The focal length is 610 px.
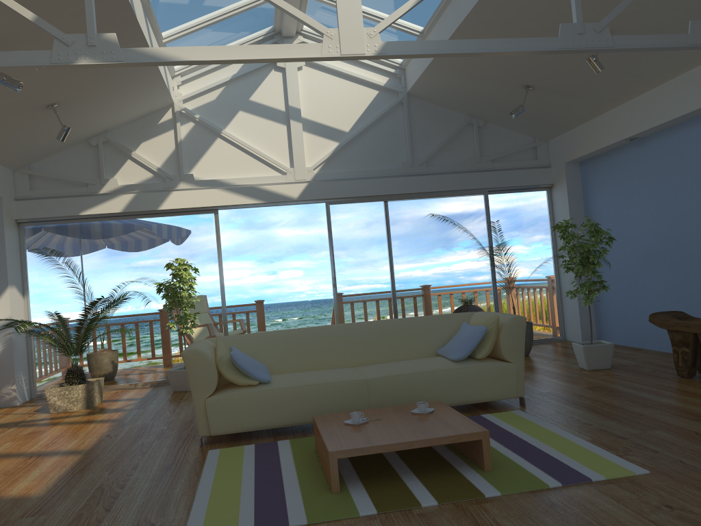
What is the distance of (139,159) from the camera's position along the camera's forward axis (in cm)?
704

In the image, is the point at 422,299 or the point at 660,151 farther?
the point at 422,299

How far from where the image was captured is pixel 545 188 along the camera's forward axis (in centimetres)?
780

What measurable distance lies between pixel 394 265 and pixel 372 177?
111cm

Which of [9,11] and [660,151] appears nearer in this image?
[9,11]

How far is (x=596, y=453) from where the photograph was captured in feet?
10.2

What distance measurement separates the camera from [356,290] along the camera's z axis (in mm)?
7336

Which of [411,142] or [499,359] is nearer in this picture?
[499,359]

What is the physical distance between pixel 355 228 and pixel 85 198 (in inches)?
122

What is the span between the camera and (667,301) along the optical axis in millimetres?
6072

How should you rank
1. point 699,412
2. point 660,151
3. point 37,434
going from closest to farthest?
point 699,412
point 37,434
point 660,151

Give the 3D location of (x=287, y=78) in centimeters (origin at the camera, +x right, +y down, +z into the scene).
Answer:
(-76, -221, 728)

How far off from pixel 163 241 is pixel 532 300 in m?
4.59

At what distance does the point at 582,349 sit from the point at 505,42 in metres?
3.10

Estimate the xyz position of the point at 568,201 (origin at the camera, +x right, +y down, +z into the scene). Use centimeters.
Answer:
(266, -76, 741)

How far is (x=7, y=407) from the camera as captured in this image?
249 inches

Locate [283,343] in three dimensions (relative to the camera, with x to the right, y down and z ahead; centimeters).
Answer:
(-53, 63, 475)

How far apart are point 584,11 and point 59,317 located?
18.7 ft

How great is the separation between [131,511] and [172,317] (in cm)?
365

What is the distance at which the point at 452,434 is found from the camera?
9.75 ft

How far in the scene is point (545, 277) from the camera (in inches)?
306

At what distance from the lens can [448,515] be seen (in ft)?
8.27

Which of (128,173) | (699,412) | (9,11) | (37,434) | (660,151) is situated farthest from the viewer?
(128,173)
